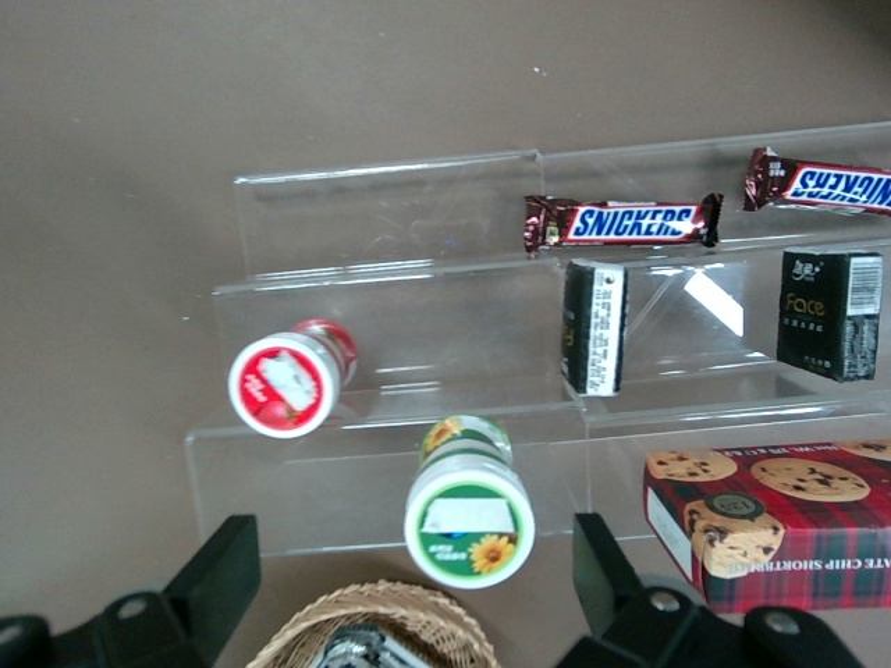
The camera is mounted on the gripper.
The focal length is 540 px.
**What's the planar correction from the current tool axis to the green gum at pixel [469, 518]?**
1.7 centimetres right and 3.2 centimetres down.

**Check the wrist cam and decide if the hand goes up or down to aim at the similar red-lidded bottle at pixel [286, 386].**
Up.

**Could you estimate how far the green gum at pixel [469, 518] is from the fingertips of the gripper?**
7.4 centimetres.

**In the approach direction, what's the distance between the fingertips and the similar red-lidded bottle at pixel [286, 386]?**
12.6 centimetres.

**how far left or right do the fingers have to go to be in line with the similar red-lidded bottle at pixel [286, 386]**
7.7 centimetres left.

